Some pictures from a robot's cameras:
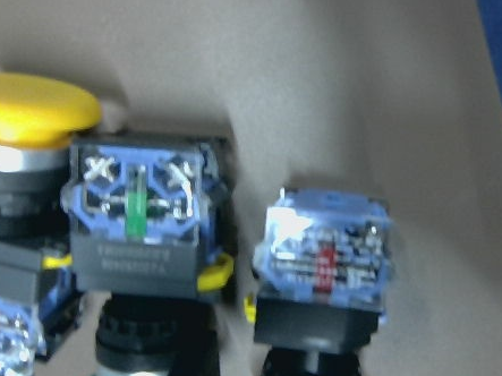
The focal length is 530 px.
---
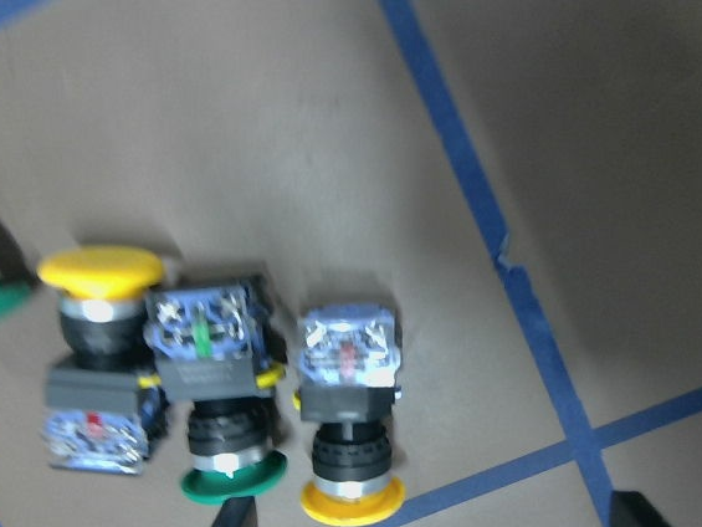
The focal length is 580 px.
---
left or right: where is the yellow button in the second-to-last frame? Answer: Left.
